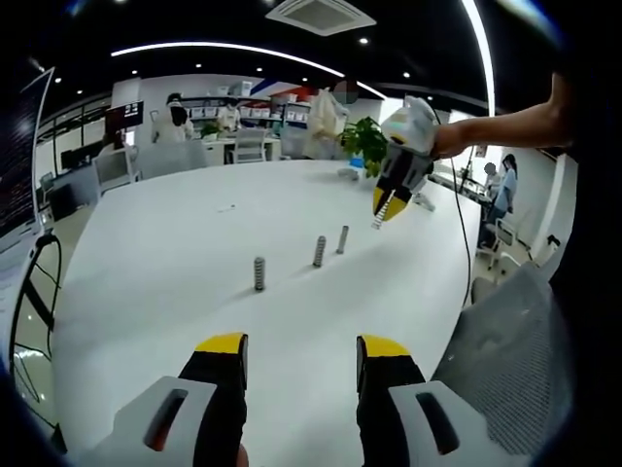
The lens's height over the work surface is 9 inches.
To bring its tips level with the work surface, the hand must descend 5 inches.
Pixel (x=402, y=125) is 10 inches above the work surface.
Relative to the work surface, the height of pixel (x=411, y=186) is 7 inches.
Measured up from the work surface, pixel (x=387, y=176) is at 7 inches.
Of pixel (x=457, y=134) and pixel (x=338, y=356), pixel (x=457, y=134) is higher.
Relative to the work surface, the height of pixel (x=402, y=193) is 6 inches.
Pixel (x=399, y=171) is 7 inches above the work surface.
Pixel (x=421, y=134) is 10 inches above the work surface.
